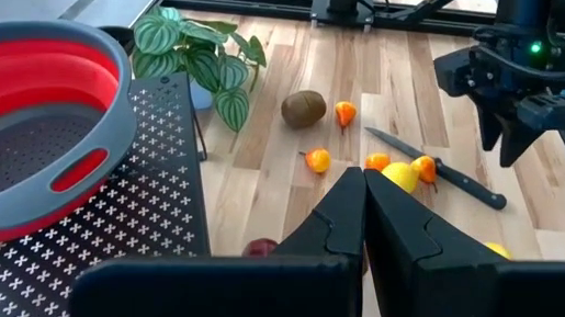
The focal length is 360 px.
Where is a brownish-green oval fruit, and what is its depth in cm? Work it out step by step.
Location: (303, 109)
Opposite edges: (282, 116), (324, 102)
Size in pixels = √((324 - 282)² + (116 - 102)²) = 44 px
Physical size ≈ 6.4 cm
Depth = focal length × physical size / size in pixels = 360 × 6.4 / 44 = 52.4 cm
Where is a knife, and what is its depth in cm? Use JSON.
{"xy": [494, 199], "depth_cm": 45.6}
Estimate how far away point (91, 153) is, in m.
0.214
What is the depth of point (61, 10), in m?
2.199
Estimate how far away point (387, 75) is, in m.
0.631
